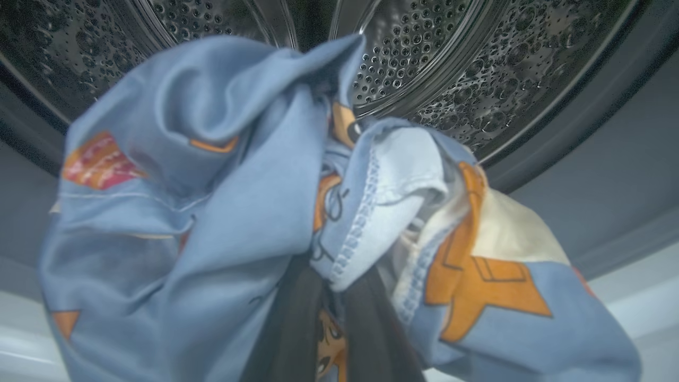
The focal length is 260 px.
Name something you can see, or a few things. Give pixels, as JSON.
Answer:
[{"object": "clothes", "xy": [255, 202]}]

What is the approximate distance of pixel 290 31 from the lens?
1.223 ft
